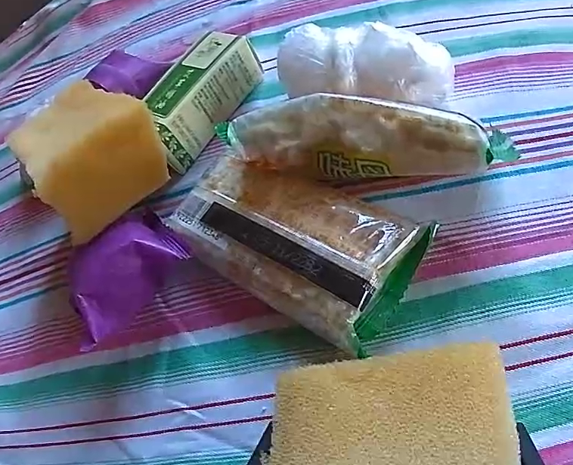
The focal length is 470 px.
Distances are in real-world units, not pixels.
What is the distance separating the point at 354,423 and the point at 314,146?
0.111 m

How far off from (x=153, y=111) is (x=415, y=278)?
0.478ft

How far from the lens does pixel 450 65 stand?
0.183m

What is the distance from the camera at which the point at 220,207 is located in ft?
0.607

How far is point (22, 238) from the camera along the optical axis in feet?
0.830

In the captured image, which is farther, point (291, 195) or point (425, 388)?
point (291, 195)

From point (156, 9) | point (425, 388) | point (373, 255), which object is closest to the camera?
point (425, 388)

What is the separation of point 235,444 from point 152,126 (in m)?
0.129

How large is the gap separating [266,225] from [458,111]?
0.330ft

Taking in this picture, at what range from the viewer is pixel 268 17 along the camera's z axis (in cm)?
26.8

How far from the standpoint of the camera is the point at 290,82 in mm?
197

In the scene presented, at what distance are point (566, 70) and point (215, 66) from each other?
17.1 cm

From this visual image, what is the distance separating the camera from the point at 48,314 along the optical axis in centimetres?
21.9

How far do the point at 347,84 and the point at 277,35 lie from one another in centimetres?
9.6

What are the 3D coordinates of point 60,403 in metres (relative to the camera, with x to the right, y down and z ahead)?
(-0.112, 0.074, 0.192)

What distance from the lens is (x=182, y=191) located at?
0.732 ft

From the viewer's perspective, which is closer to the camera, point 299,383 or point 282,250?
point 299,383

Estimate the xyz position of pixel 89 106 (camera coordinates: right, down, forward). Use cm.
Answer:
(-9.2, -6.0, 19.6)

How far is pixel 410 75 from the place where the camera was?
182 millimetres

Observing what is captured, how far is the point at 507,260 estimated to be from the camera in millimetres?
158

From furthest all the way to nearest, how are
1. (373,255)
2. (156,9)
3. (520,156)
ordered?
(156,9)
(520,156)
(373,255)

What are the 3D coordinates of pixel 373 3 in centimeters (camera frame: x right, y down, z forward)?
(4.3, -13.8, 25.0)
